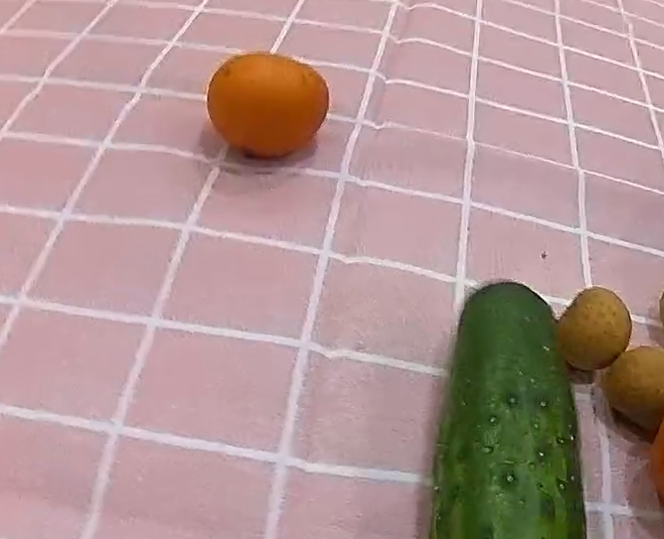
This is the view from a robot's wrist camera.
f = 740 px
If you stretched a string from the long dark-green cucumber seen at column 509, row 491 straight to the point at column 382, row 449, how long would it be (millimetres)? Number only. 63
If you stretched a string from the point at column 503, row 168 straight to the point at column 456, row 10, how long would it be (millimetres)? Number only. 138
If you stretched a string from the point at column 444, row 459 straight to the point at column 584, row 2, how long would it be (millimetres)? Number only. 369
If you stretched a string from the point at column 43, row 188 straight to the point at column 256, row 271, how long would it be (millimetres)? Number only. 92
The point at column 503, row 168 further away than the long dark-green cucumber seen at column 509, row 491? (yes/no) Yes
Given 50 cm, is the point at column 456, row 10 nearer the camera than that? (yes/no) Yes
